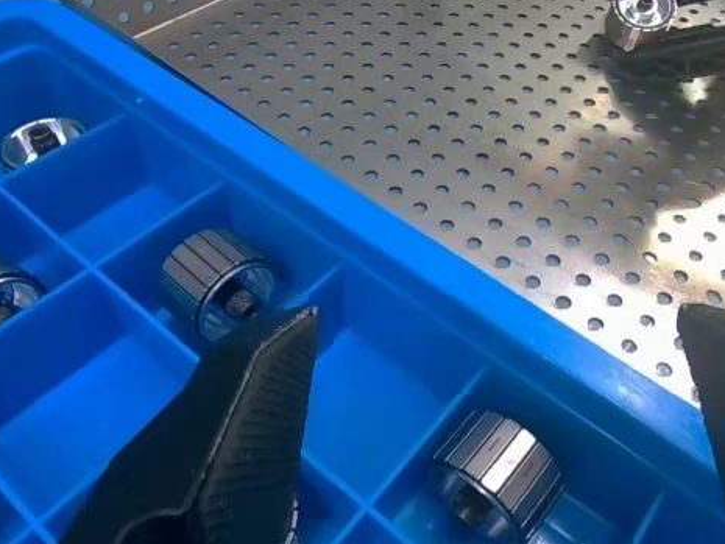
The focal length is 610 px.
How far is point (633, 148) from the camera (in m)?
0.304
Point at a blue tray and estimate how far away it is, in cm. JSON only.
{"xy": [636, 530], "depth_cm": 14.7}
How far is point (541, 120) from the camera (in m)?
0.312
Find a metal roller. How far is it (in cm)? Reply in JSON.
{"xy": [498, 476], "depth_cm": 15.3}
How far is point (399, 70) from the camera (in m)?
0.329
